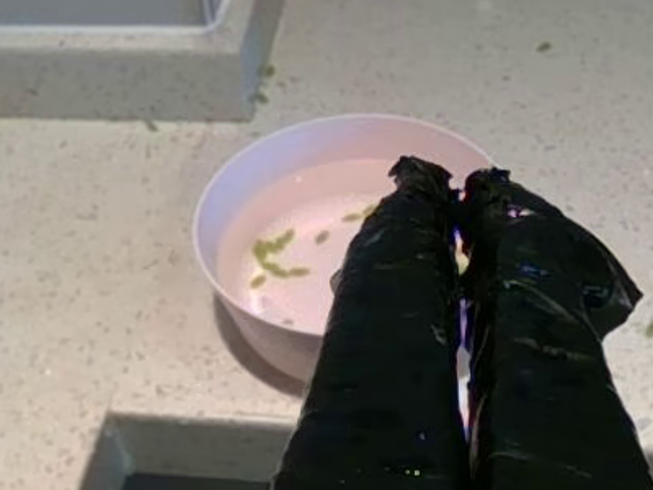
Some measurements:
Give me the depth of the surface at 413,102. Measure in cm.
Maybe 52.3 centimetres.
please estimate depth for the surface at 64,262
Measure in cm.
Estimated at 46.7 centimetres.
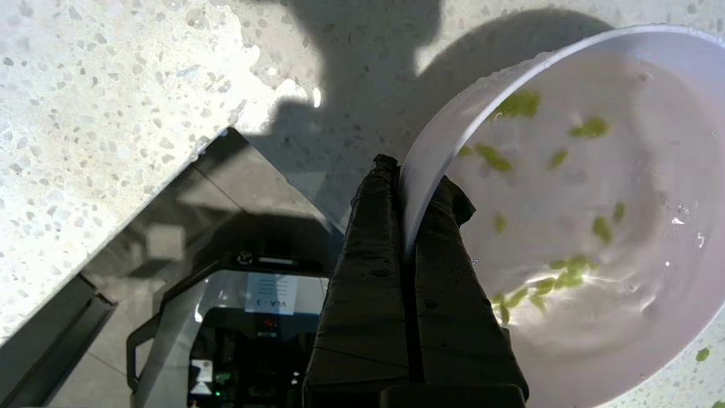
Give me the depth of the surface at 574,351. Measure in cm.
Maybe 17.1 centimetres.
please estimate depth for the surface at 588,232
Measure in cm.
Estimated at 16.9 centimetres.
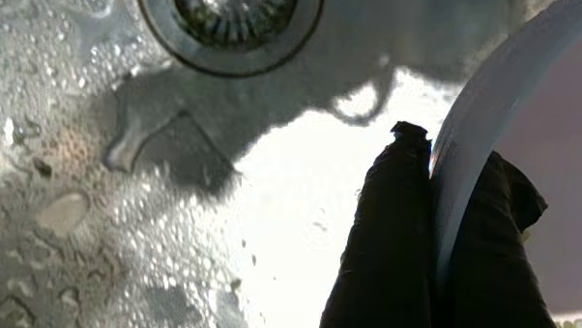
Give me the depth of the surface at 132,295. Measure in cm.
Maybe 46.8 centimetres.
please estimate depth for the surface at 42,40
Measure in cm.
Estimated at 42.9 centimetres.
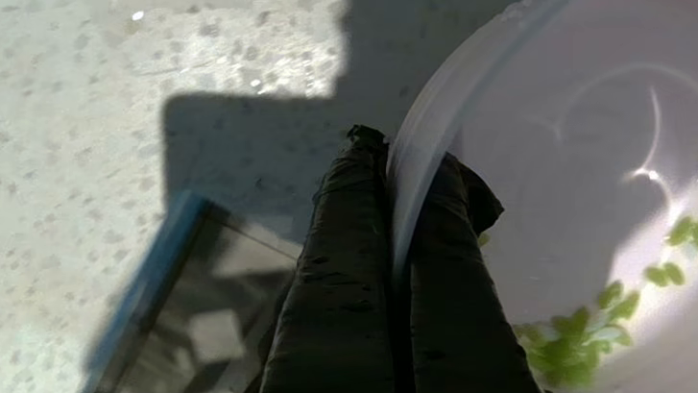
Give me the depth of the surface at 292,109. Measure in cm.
Maybe 16.0 centimetres.
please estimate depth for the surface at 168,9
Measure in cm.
Estimated at 15.2 centimetres.
